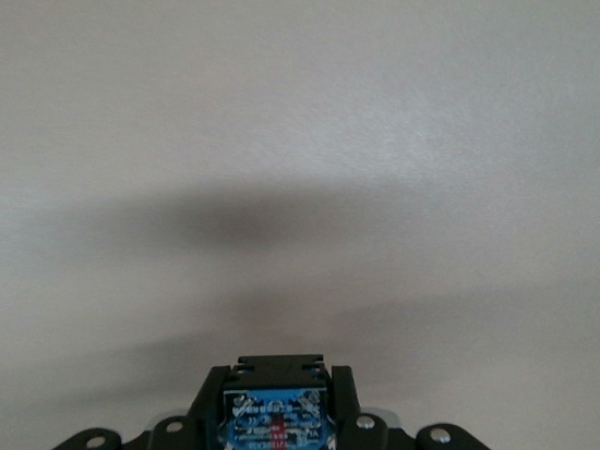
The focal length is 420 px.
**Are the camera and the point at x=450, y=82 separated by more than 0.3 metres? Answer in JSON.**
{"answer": false}

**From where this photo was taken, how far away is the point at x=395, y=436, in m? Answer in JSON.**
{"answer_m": 0.116}

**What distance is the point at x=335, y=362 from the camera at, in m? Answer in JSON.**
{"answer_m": 0.206}

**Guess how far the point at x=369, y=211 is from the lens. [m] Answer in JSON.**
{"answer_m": 0.199}

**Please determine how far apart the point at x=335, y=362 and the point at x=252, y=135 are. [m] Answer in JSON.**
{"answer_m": 0.116}

